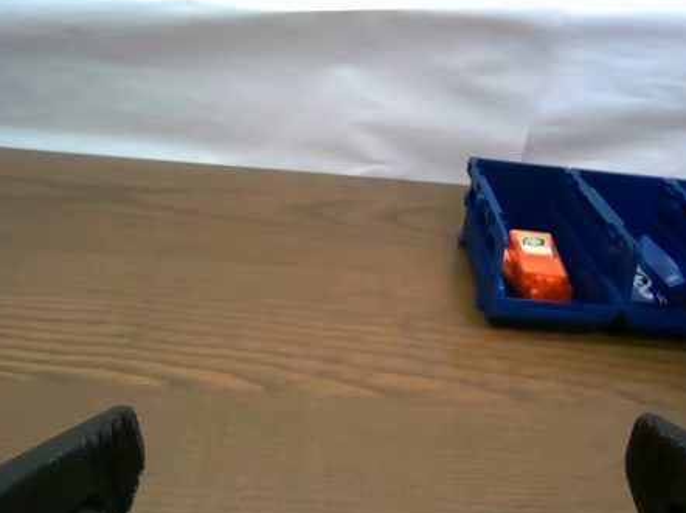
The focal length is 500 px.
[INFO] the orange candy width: 0.05 m
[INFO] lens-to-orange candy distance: 0.39 m
